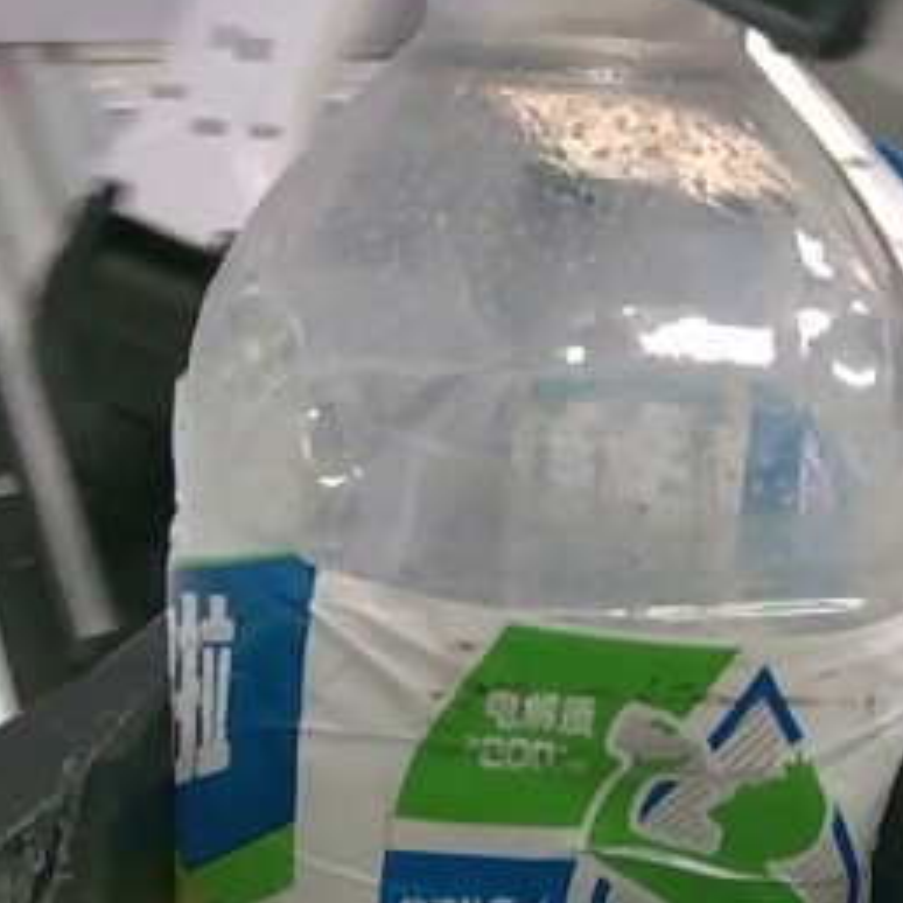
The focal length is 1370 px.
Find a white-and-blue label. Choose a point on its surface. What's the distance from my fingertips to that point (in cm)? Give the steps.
Where the fingertips would meet: pixel (533, 603), depth ~ 14.9 cm
White-and-blue label: pixel (572, 397), depth ~ 9.3 cm
Ahead = object depth - fingertip depth = 9.3 - 14.9 = -5.6 cm
Right of the fingertips ~ 0.3 cm
Down from the fingertips ~ -2.1 cm
Straight-line distance = sqrt(ahead**2 + right**2 + down**2) = sqrt((-5.6)**2 + 0.3**2 + (-2.1)**2) = 6.0 cm
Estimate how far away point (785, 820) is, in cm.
9.6
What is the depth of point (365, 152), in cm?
10.4
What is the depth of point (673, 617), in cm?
9.3
